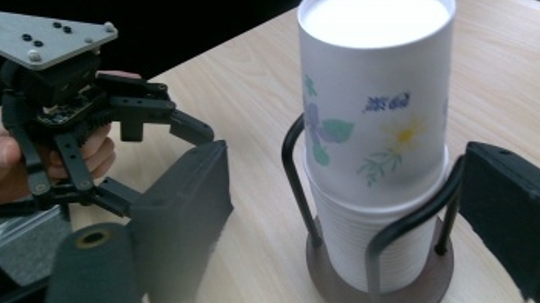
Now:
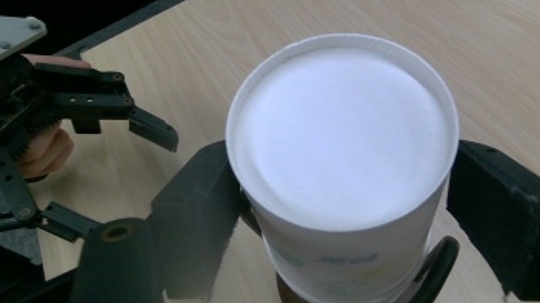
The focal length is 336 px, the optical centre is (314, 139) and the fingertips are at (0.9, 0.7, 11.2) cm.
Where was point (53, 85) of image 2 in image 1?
[110, 91]
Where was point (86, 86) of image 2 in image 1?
[136, 94]
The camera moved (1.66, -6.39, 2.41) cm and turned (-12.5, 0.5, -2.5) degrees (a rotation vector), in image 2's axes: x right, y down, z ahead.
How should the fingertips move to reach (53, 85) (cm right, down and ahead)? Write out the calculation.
In image 1: (110, 91)
Lens distortion: small
With the camera's turn undone = (110, 91) rotated by (12.5, -0.5, 2.5) degrees = (97, 2)
Disparity in y = 2 - 85 = -83 px
Pixels from centre = 2 - 139 = -137 px
Depth = (focal length * move down - pixels from centre * move ahead) / disparity = (336 * (-6.39) - (-137) * 2.41) / (-83) = (-2147.04 - (-330.17)) / (-83) = -1816.87 / (-83) = 21.9 cm
Right of the camera ~ -17.3 cm
Down from the camera ~ -3.6 cm
From the fingertips = (right, down, depth) - fingertips = (-17.3, -3.6, 21.9) - (0.9, 0.7, 11.2) = (-18.2, -4.3, 10.7) cm
Is that point where the fingertips would close? no
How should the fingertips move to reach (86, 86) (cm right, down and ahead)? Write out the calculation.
In image 1: (136, 94)
Lens distortion: small
With the camera's turn undone = (136, 94) rotated by (12.5, -0.5, 2.5) degrees = (126, 7)
Disparity in y = 7 - 86 = -79 px
Pixels from centre = 7 - 139 = -132 px
Depth = (focal length * move down - pixels from centre * move ahead) / disparity = (336 * (-6.39) - (-132) * 2.41) / (-79) = (-2147.04 - (-318.12)) / (-79) = -1828.92 / (-79) = 23.2 cm
Right of the camera ~ -15.9 cm
Down from the camera ~ -3.7 cm
From the fingertips = (right, down, depth) - fingertips = (-15.9, -3.7, 23.2) - (0.9, 0.7, 11.2) = (-16.8, -4.4, 12.0) cm
Is that point where the fingertips would close? no
